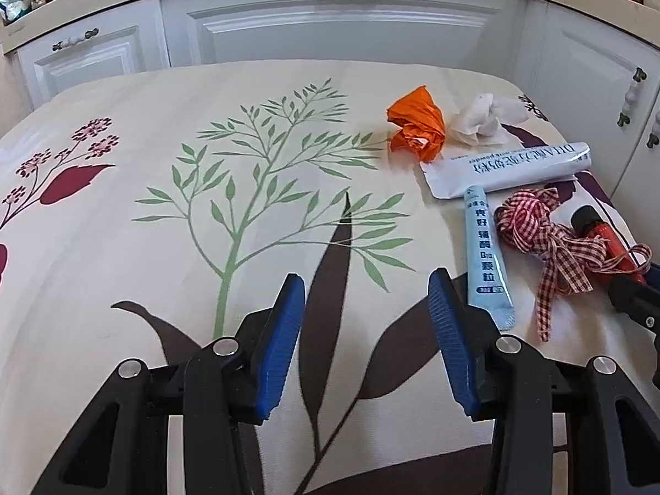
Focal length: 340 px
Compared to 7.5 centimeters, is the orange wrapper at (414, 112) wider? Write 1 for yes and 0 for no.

0

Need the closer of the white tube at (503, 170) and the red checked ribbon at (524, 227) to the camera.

the red checked ribbon

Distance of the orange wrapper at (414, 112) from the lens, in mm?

~235 millimeters

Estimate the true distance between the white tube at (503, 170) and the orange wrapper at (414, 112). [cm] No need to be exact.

~7 centimeters

